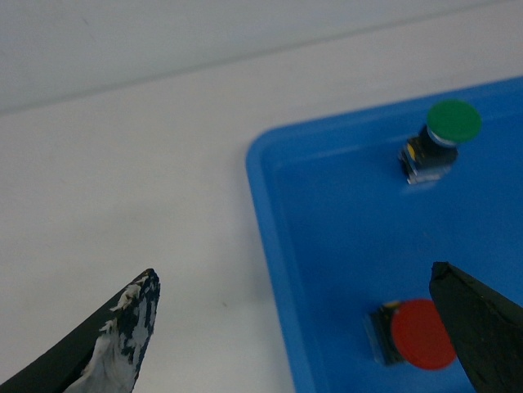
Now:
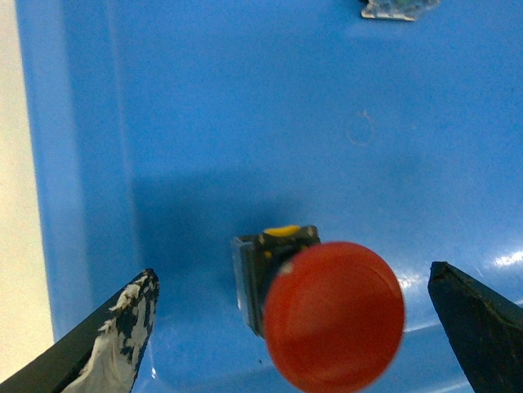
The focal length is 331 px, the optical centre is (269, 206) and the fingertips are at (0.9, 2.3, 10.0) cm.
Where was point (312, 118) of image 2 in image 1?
[393, 241]
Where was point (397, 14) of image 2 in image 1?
[429, 177]
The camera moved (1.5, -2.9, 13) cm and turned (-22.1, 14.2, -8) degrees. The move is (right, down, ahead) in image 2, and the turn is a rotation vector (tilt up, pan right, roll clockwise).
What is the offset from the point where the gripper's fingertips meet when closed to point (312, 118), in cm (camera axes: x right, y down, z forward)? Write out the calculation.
Match in image 1: (393, 241)
Lens distortion: small
With the camera's turn undone = (393, 241) rotated by (22.1, -14.2, 8) degrees = (310, 123)
Parallax in y = 123 − 118 = 5 px, too small to triangulate
Depth ≈ 16.0 cm
Right of the camera = (x − centre x) × depth / focal length = (312 − 269) × 16.0 / 331 = 2.1 cm
Down from the camera = (y − centre y) × depth / focal length = (118 − 206) × 16.0 / 331 = -4.3 cm
From the fingertips = (right, down, depth) − fingertips = (2.1, -4.3, 16.0) − (0.9, 2.3, 10.0) = (1.2, -6.6, 6.0) cm
Between the fingers? no
